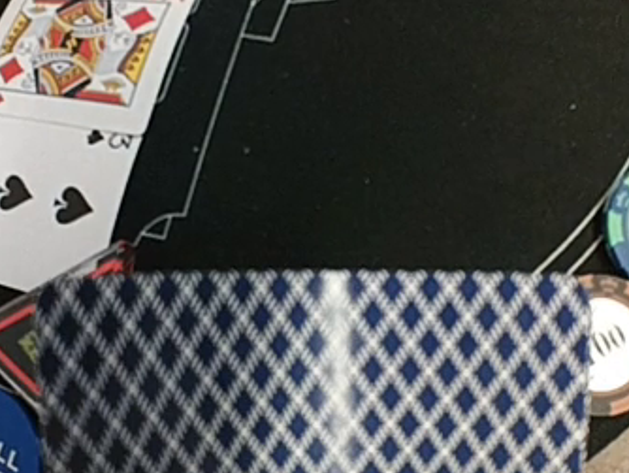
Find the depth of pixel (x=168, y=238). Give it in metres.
Depth: 0.194 metres.
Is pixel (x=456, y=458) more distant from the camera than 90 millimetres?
No.
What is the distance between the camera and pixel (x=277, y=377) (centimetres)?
Maybe 6.1 centimetres.
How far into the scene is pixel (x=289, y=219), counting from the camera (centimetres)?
19.0 centimetres from the camera.
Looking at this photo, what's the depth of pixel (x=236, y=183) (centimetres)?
I'd estimate 19.5 centimetres.
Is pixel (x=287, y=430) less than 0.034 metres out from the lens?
No.
